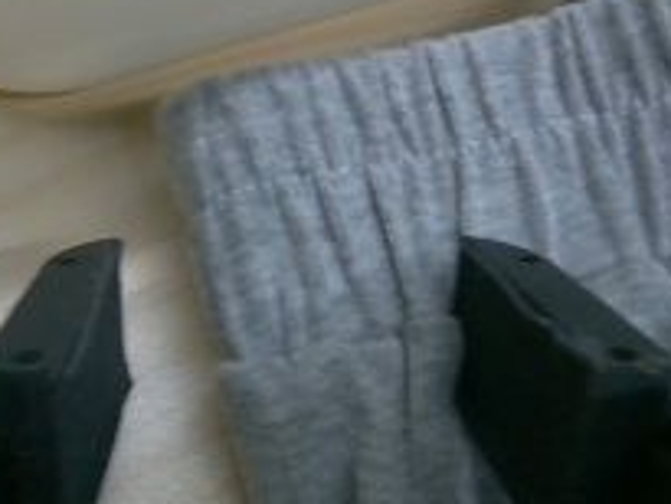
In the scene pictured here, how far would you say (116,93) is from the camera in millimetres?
131

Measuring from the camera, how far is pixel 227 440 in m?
0.101

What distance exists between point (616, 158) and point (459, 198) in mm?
38

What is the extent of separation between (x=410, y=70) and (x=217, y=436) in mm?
67

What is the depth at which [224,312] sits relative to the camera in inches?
3.79

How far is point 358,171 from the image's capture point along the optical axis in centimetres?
11.2

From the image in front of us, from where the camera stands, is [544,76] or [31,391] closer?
[31,391]

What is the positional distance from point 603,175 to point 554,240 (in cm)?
1.9

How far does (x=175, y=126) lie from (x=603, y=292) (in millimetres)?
79

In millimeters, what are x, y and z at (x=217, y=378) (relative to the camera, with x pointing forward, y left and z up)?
(100, 17, -18)

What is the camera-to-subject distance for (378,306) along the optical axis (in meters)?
0.104

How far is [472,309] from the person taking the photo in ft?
0.323

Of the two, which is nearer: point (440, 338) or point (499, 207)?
point (440, 338)

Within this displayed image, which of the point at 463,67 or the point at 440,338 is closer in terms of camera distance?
the point at 440,338

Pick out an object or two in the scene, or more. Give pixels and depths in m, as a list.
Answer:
- shorts (551, 145): 0.134 m

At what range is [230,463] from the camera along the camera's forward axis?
0.333 ft

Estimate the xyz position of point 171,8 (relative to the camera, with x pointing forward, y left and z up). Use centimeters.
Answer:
(11.9, 2.8, 4.2)

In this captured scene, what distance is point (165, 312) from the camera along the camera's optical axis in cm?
10.1
